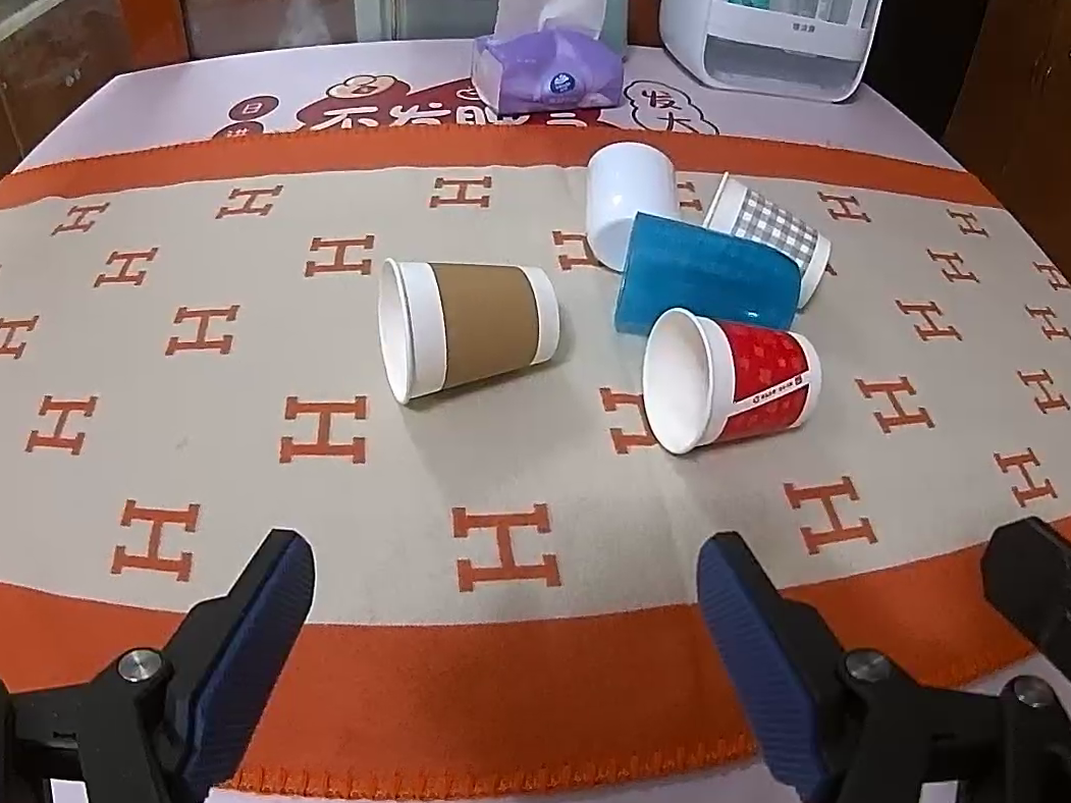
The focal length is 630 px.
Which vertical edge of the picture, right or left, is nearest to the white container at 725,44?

right

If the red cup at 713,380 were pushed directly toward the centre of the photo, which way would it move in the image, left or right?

left

